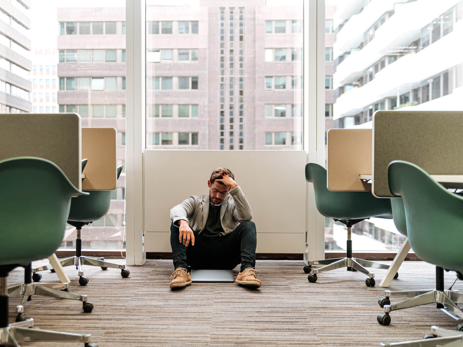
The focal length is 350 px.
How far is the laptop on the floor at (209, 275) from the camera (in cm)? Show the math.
Endpoints: (190, 275), (233, 276)
Real span ≈ 30.3 cm
Span in the image = √((233 - 190)² + (276 - 275)²) = 43 px
Distance from the camera = focal length · real span / span in the image = 350 · 30.3 / 43 = 246.6 cm
